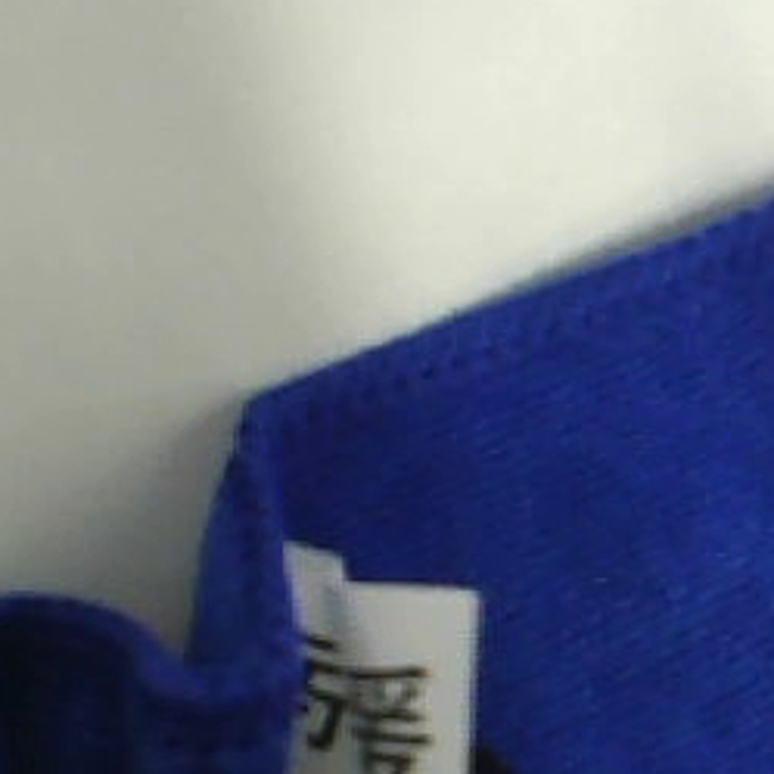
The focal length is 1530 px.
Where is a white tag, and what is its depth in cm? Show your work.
Location: (383, 760)
Endpoints: (291, 758), (472, 762)
Span in the image = sqrt((472 - 291)^2 + (762 - 758)^2) = 181 px
Real span ≈ 1.2 cm
Depth = focal length * real span / span in the image = 1530 * 1.2 / 181 = 10.1 cm
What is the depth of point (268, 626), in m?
0.102
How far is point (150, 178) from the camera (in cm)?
11.3
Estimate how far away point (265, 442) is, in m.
0.117
